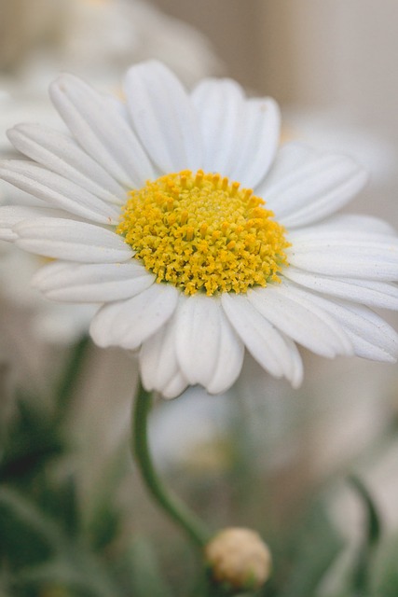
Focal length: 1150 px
Measure how far the yellow disc florets at 204,233 and the unopened bud at 239,559 are from each other. Give it in cm. A rough figure will do. -> 3
Q: distance between the point at 149,380 and the white petal at 92,281 (cm)? A rough figure will do. -> 1
Of the two, the yellow disc florets at 204,233 and the green leaf at 367,540, which one is farther back? -> green leaf
Find the depth of the white petal at 92,281. Give it in cm. A rough figure will do. -> 9
How far does the camera sit from the unopened bud at 239,559 (cm)? A rough figure will do. -> 11
Using depth, how far is the green stem at 153,478 from the green leaf at 367,540 (cm)? A rough figure will do. -> 3
